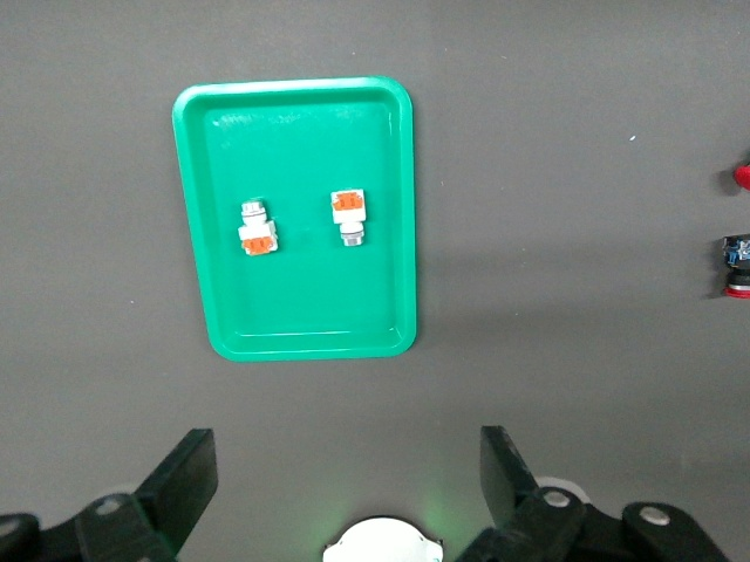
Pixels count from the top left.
Looking at the picture, what's the actual width of the green tray seen at x=283, y=145 (mm)?
265
How far off is the green tray seen at x=283, y=145 from whoever took this picture (mm)?
531
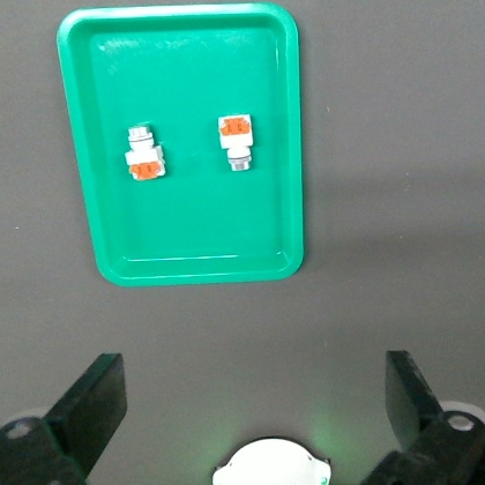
How far off is the green tray seen at x=172, y=68 from whoever took this picture (mm)?
524
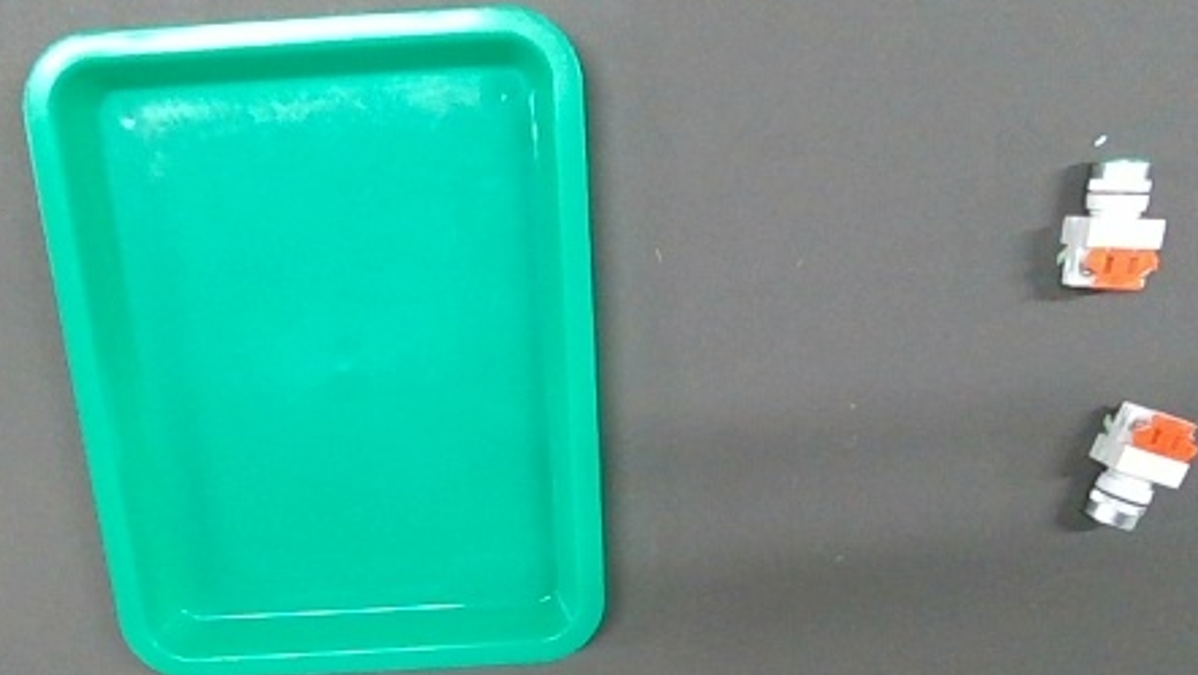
How far off is the green tray seen at x=318, y=234 from whoever took this picture (mm)?
535
